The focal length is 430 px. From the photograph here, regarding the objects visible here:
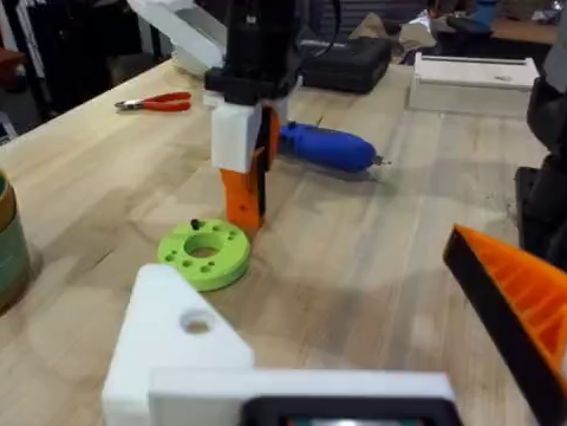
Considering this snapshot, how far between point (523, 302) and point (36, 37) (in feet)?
9.322

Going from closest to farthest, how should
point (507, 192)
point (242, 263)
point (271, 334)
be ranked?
point (271, 334), point (242, 263), point (507, 192)

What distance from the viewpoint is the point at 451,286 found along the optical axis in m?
0.403

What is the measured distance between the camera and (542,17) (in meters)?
1.809

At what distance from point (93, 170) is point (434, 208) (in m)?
0.432

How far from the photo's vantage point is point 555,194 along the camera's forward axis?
0.436 m

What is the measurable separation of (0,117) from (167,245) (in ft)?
4.988

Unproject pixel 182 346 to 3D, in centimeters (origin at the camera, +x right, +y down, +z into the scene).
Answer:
(-2.9, 3.8, 12.2)

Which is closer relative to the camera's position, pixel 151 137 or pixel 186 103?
pixel 151 137

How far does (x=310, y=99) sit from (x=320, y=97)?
0.80 inches

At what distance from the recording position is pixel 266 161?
17.03 inches

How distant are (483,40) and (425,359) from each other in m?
1.610

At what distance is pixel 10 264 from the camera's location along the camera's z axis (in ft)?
1.153

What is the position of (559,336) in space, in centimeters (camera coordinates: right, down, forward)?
(9.8, 4.4, 16.1)

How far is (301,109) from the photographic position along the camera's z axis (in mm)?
738

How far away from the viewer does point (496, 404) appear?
0.312 meters

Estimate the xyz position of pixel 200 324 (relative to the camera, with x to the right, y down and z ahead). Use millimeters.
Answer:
(-27, 36, 136)

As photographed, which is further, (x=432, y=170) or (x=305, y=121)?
(x=305, y=121)

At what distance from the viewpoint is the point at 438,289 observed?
401 millimetres

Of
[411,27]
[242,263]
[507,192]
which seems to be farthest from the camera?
[411,27]

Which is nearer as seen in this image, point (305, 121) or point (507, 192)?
point (507, 192)

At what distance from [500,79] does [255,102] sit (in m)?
0.506

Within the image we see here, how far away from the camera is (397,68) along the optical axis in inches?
35.97
